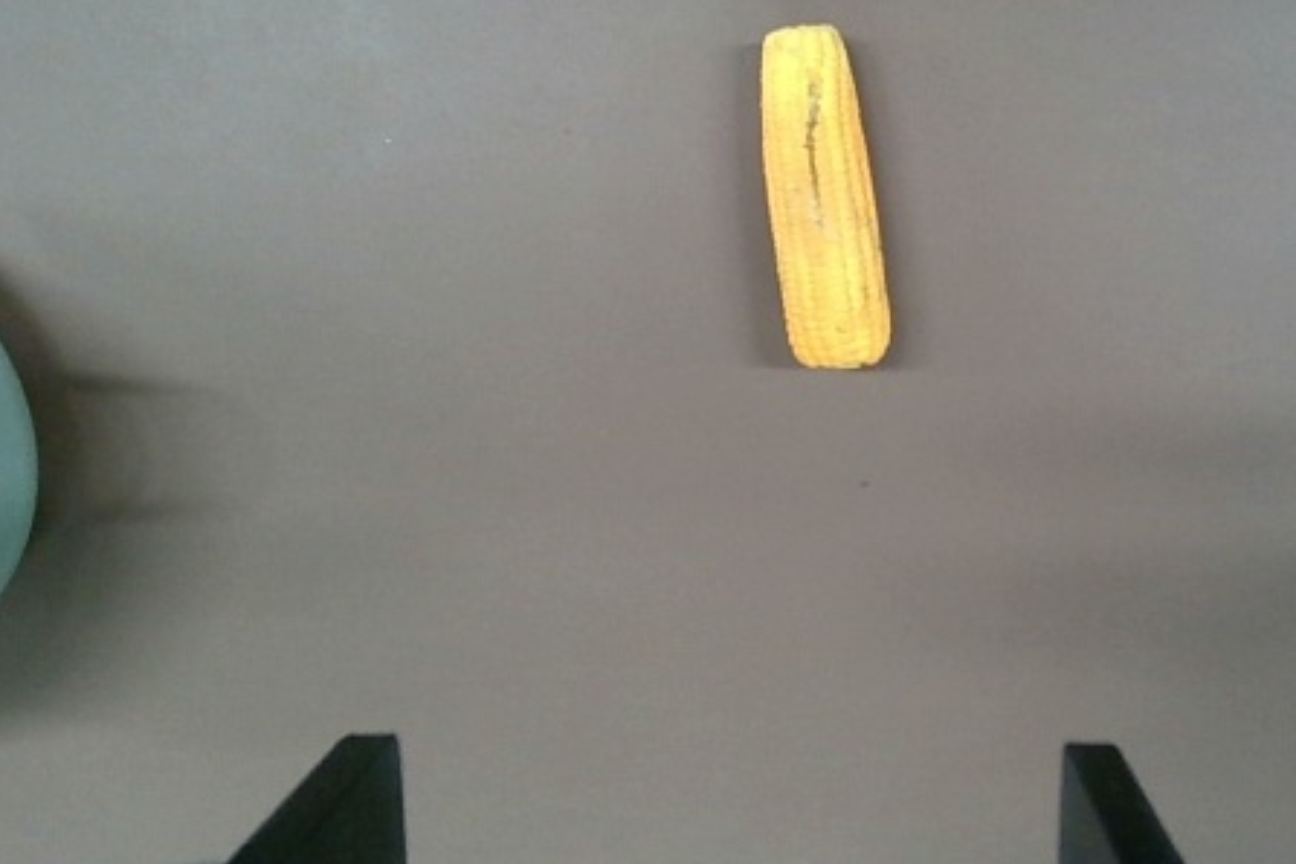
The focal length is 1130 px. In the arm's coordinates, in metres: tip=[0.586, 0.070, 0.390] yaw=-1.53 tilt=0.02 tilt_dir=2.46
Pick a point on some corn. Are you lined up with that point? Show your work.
Corn: pixel (827, 239)
Where the gripper would land: (796, 377)
Gap right in the picture: about 0.016 m
Gap up in the picture: about 0.069 m
Picture right, in the arm's axes = (cos(yaw), sin(yaw)) = (cos(-1.53), sin(-1.53)) = (0.041, -0.999)
Picture up, in the arm's axes = (-sin(yaw), cos(yaw)) = (0.999, 0.041)
Move = gap right * picture right + gap up * picture up = 0.016 * (0.041, -0.999) + 0.069 * (0.999, 0.041) = (0.070, -0.013) m
Target = tip + move = (0.586, 0.070) + (0.070, -0.013) = (0.656, 0.057) m
Distance to move = sqrt(0.070^2 + (-0.013)^2) = 0.071 m
Lined up (within 0.02 m)? 0.071 >= 0.02, so no
